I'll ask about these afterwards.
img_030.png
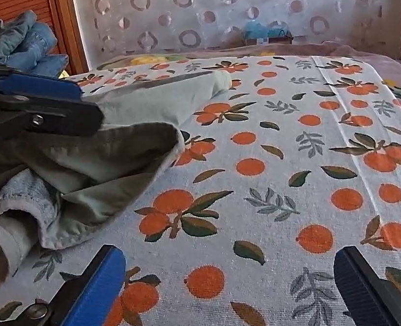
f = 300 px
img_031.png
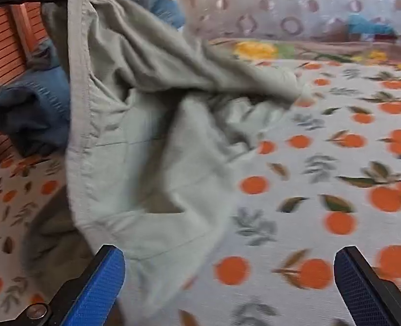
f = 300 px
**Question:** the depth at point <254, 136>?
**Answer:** 0.31 metres.

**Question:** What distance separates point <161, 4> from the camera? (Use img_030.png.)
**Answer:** 1.97 metres.

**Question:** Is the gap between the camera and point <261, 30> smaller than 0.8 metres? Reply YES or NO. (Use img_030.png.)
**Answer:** NO.

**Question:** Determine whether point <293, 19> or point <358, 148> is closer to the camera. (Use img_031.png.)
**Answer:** Point <358, 148>.

